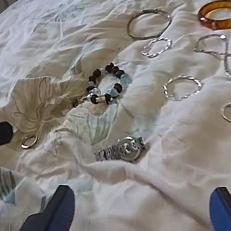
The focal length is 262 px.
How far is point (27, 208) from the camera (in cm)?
20.0
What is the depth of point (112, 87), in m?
0.297
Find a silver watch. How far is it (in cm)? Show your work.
Position in the image: (123, 149)
Edges: (105, 148), (146, 150)
Size in the image = sqrt((146 - 105)^2 + (150 - 148)^2) = 41 px
True size ≈ 3.8 cm
Depth = focal length * true size / size in the image = 262 * 3.8 / 41 = 24.3 cm
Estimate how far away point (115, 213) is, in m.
0.173
